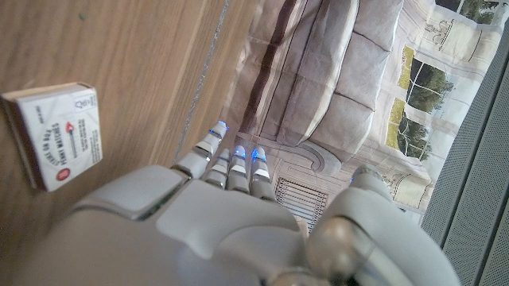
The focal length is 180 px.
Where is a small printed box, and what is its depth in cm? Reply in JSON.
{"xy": [59, 130], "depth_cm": 9.7}
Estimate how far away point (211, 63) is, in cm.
32.8
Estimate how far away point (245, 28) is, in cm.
50.5
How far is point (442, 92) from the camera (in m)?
0.629
